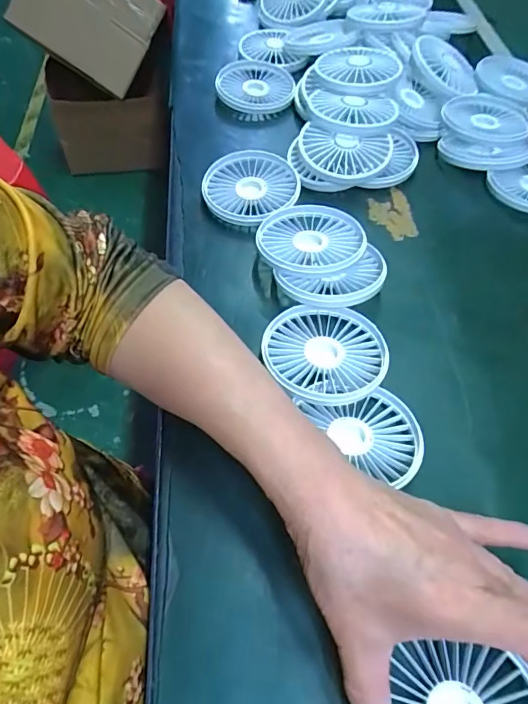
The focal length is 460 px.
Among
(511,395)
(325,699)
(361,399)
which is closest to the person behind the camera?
(325,699)

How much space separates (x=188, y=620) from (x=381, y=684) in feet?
0.34

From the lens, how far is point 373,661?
20.7cm

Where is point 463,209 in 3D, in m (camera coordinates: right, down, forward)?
(0.196, -0.140, 0.448)

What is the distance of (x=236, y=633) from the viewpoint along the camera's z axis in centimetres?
24.9

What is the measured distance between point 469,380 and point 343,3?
0.59 meters

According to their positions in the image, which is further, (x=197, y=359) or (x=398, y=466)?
(x=398, y=466)

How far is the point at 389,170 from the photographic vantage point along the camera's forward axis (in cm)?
44.4

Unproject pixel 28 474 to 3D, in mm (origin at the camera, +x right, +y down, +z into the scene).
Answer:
(-97, 51, 188)

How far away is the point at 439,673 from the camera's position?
0.770 feet

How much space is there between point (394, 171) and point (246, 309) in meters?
0.22

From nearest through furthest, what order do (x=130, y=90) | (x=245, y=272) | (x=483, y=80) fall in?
(x=245, y=272) → (x=483, y=80) → (x=130, y=90)

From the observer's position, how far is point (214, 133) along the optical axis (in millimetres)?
483

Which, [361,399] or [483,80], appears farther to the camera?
[483,80]

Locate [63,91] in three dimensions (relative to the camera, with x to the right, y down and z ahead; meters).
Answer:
(-0.595, -0.774, 1.354)

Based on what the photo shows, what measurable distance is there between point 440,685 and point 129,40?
133.9 cm

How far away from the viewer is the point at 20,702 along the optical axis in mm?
173

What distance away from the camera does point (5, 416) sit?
21.0cm

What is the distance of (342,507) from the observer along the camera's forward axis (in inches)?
8.40

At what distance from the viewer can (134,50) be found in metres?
1.12

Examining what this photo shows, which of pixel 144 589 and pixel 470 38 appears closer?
pixel 144 589

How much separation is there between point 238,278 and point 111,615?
25.9cm

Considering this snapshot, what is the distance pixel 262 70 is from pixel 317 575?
557 mm
